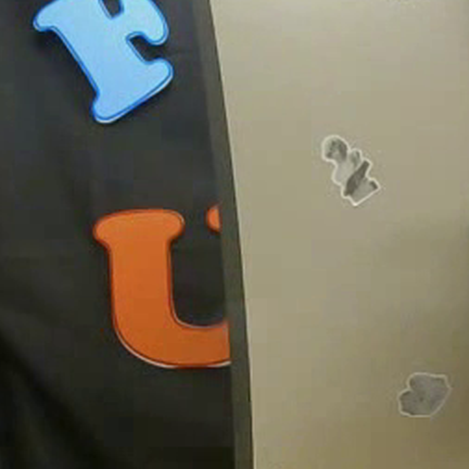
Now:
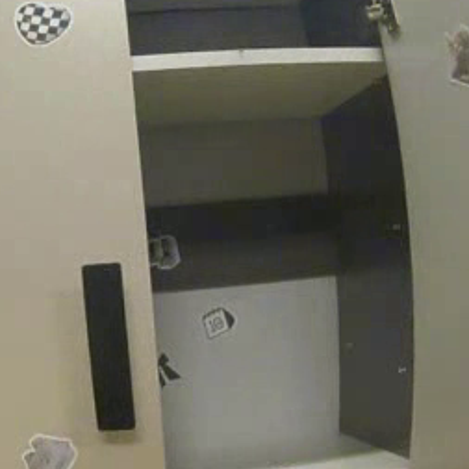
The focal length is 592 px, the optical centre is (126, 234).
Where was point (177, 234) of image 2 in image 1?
out of view
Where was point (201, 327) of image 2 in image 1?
out of view
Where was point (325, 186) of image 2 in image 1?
out of view
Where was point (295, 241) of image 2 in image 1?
out of view
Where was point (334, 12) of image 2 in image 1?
out of view
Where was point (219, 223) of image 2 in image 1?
out of view
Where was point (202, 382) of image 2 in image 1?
out of view
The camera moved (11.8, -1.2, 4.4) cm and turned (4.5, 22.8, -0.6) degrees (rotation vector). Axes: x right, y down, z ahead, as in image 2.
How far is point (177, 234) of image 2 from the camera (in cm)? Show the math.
Match in image 1: out of view, so can't triangulate
Depth ≈ 76.2 cm
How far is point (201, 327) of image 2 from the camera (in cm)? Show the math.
Match in image 1: out of view, so can't triangulate
Depth ≈ 75.9 cm
